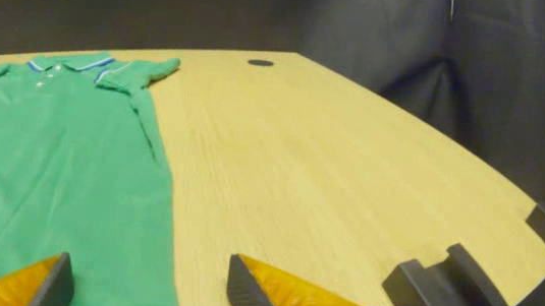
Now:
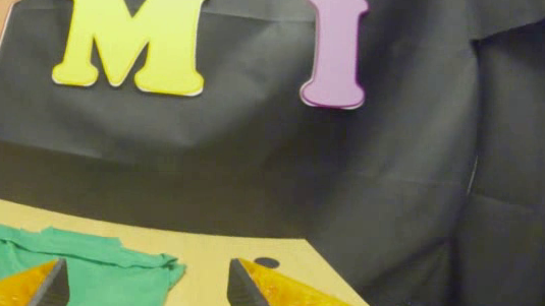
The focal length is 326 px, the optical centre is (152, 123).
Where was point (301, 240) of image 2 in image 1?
[293, 53]
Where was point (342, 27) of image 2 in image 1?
out of view
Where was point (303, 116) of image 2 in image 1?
out of view
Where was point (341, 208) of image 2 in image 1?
[326, 17]
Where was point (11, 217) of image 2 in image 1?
[0, 64]
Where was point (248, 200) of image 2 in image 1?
[231, 11]
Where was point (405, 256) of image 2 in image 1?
[403, 71]
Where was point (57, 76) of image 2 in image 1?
out of view
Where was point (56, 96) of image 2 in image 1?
out of view
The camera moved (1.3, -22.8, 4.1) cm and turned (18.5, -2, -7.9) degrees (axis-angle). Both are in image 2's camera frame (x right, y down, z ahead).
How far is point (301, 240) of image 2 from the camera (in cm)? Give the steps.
Same point in image 1: (293, 53)
Lens distortion: too large to triangulate
Depth by eye ≈ 69.7 cm
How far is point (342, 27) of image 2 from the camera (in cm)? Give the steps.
Same point in image 1: out of view, so can't triangulate
Depth by eye ≈ 60.0 cm
